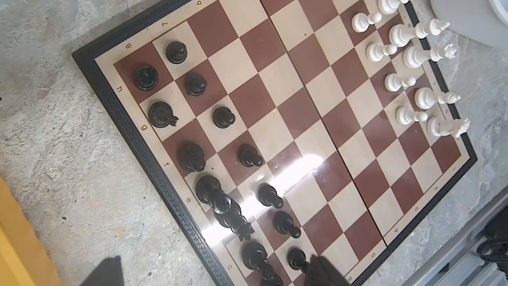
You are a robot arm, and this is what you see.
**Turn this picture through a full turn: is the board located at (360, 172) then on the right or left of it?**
Right

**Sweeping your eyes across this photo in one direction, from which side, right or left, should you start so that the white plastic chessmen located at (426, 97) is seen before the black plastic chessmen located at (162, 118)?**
Right

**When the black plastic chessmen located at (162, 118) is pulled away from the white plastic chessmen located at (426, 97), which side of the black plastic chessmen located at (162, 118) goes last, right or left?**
Right

